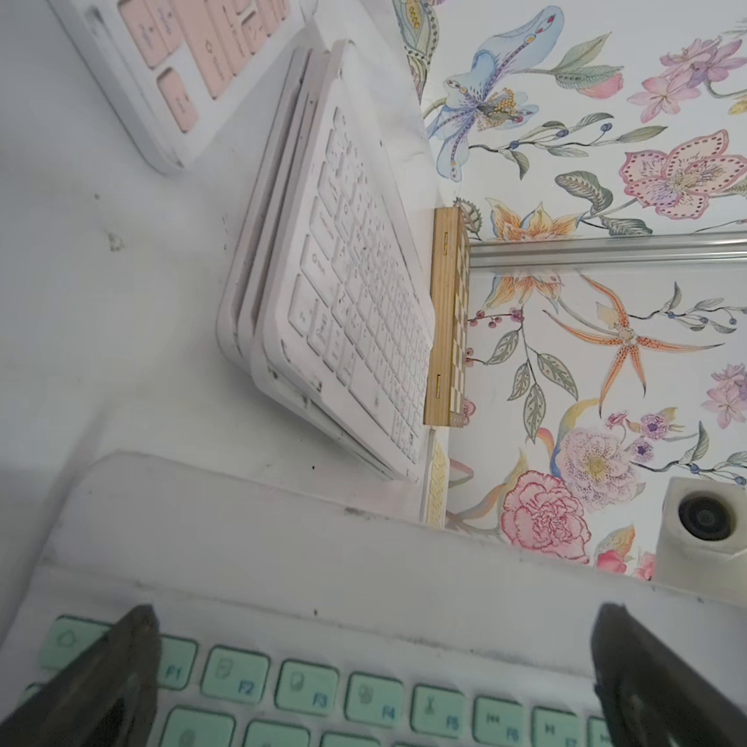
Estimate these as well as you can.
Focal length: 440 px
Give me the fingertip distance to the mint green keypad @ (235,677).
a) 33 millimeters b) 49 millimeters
a
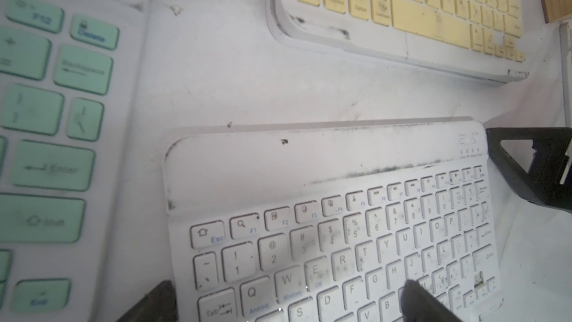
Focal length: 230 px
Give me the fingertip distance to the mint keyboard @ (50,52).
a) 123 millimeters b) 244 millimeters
a
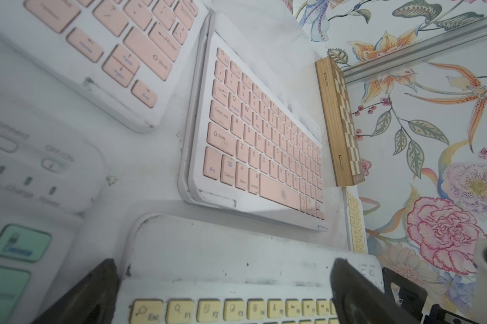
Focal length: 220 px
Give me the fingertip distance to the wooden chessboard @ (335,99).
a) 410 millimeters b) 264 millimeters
a
